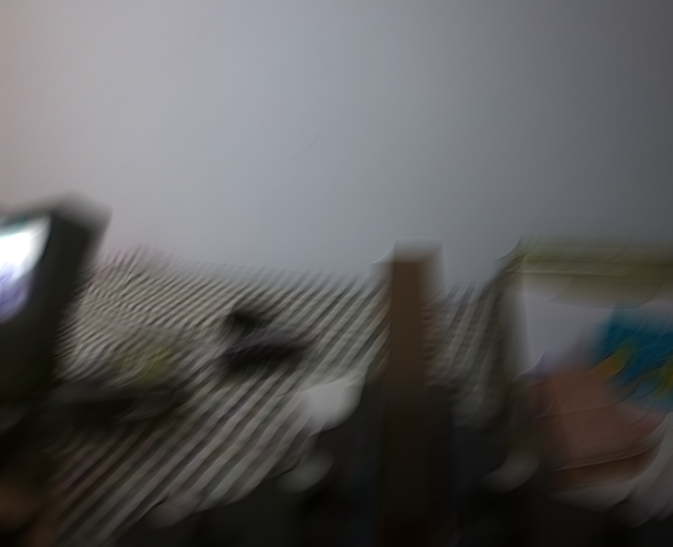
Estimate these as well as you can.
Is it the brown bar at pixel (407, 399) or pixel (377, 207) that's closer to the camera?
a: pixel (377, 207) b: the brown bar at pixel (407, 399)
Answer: b: the brown bar at pixel (407, 399)
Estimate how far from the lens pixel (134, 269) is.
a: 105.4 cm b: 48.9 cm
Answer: b: 48.9 cm
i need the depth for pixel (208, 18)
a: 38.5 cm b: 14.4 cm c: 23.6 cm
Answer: a: 38.5 cm
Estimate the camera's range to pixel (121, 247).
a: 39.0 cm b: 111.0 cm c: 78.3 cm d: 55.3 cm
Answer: d: 55.3 cm
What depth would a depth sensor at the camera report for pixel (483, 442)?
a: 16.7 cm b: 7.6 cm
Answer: b: 7.6 cm
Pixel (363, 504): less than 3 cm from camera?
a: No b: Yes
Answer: a: No
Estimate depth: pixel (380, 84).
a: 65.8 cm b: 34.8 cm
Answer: b: 34.8 cm
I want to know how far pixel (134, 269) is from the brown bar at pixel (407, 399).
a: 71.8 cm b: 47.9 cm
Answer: b: 47.9 cm
